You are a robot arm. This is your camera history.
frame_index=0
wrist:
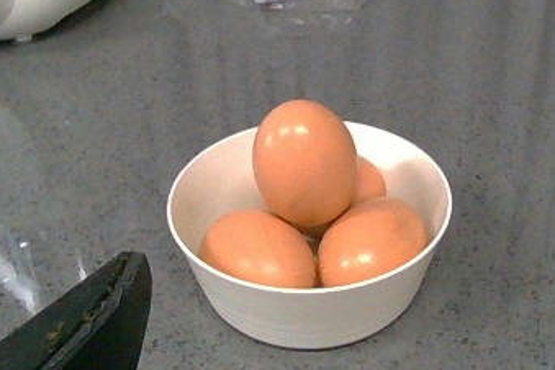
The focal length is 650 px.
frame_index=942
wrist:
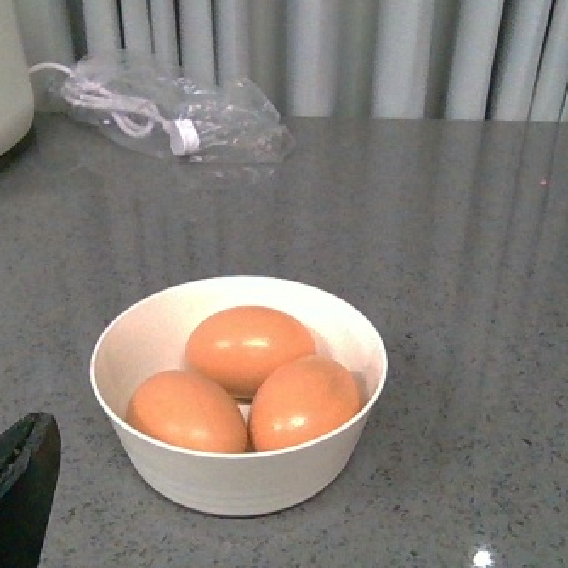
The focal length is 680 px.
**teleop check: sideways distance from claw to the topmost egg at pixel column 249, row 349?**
Left by 1.7 centimeters.

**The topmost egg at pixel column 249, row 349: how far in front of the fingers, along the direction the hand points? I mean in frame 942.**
16.2 centimeters.

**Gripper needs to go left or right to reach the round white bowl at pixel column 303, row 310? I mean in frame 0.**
Left.

